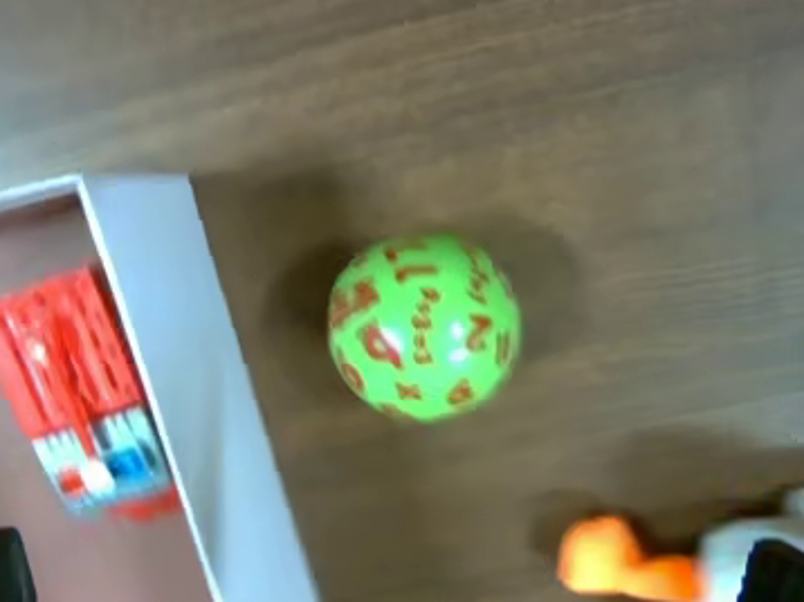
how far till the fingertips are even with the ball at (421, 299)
Still 13.5 cm.
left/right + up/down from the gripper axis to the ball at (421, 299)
It's 0.6 cm to the right and 2.4 cm down in the gripper's frame.
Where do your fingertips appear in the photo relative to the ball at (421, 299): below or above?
In the photo, the fingertips are below the ball at (421, 299).
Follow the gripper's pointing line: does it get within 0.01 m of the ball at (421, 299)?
no
